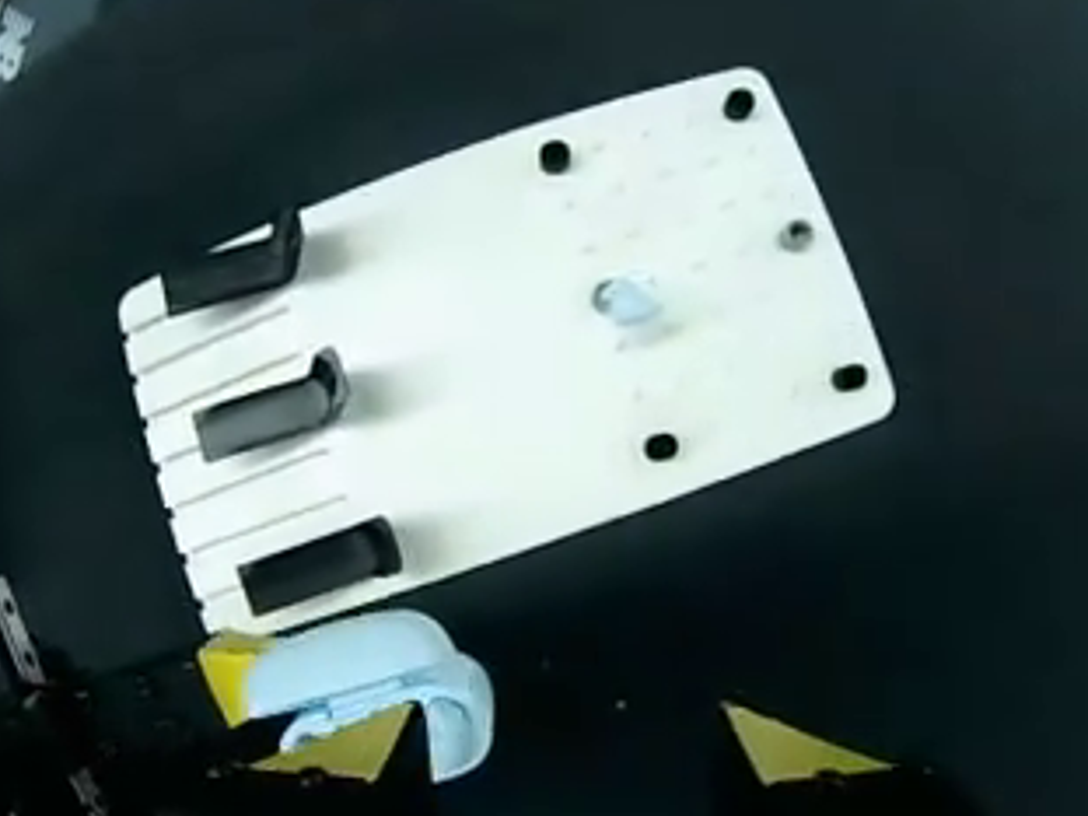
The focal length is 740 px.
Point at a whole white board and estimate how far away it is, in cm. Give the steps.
Location: (526, 362)
Edges: (428, 159), (560, 536)
Apparent span = √((560 − 428)² + (536 − 159)²) = 399 px
Actual span ≈ 16.0 cm
Distance from the camera = focal length × actual span ÷ apparent span = 740 × 16.0 ÷ 399 = 29.7 cm
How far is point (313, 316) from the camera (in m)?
0.280
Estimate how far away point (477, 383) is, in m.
0.279
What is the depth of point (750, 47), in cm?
29.3
